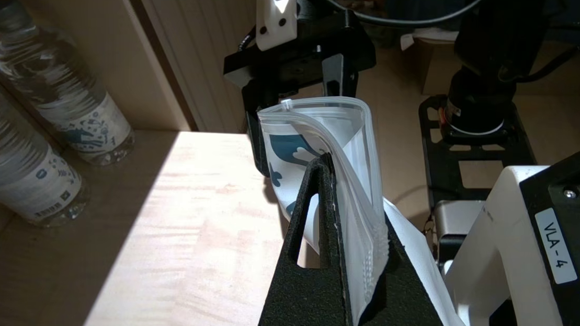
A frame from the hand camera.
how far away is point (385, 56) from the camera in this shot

Approx. 177.8 centimeters.

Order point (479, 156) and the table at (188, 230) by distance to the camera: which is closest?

The table at (188, 230).

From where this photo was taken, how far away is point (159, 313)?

Approx. 31.5 centimeters.

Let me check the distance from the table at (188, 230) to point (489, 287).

Approx. 30.1 centimeters.

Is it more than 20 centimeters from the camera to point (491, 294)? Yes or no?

Yes.

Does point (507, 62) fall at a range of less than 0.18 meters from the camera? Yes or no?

No.

